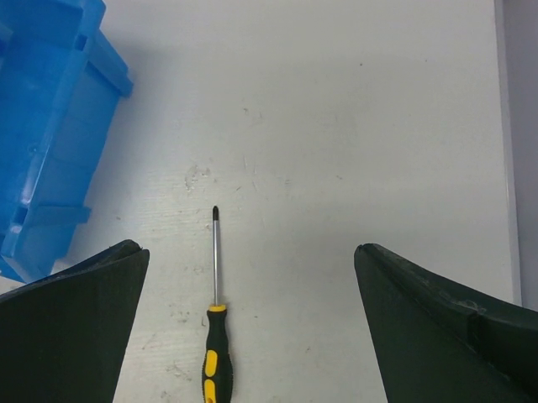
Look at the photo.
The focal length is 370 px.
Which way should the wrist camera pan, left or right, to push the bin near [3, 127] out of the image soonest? right
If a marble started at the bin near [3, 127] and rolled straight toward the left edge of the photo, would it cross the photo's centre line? no
